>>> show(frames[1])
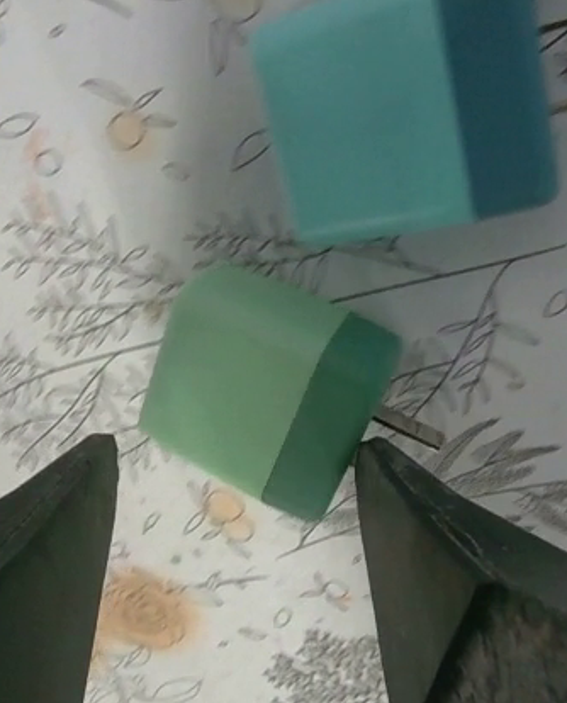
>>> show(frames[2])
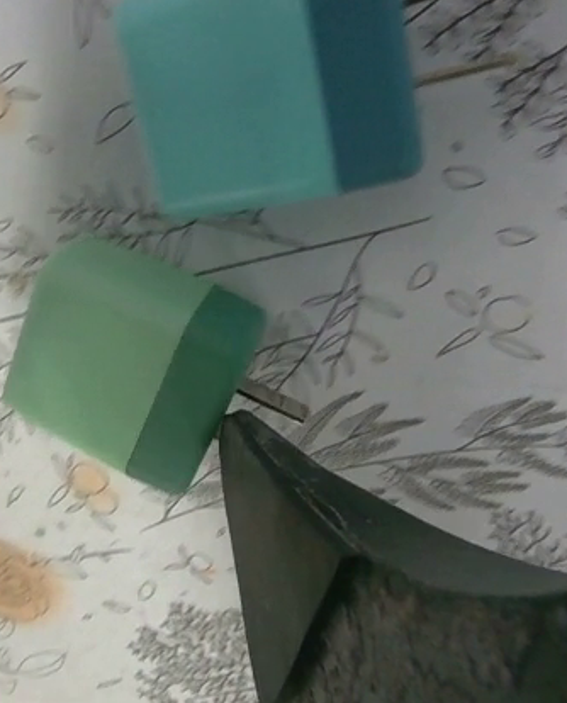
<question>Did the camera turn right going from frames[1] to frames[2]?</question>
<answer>Yes</answer>
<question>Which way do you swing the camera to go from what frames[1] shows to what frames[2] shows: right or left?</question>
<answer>Right</answer>
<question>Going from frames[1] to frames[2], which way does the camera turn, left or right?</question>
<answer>Right</answer>
